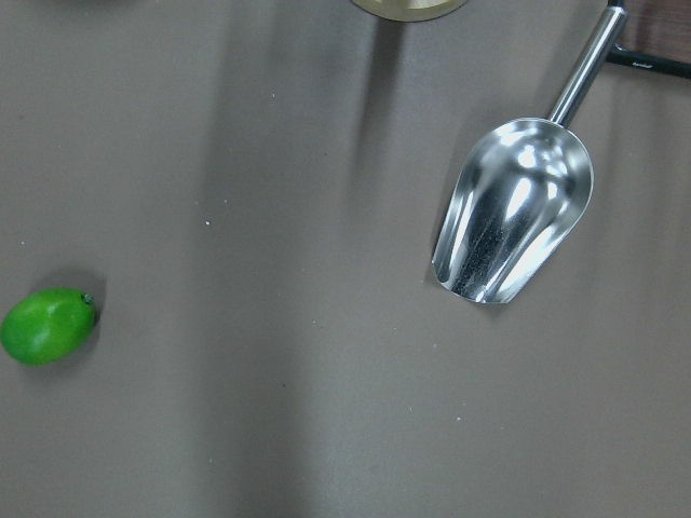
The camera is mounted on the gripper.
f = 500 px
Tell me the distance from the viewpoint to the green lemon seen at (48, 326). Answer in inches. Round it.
15
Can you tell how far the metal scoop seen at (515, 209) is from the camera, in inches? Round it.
15
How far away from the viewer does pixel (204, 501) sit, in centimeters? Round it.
41
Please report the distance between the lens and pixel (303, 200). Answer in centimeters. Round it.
42
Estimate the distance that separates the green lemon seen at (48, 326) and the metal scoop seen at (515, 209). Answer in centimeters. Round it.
36
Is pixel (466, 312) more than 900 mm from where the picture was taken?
No
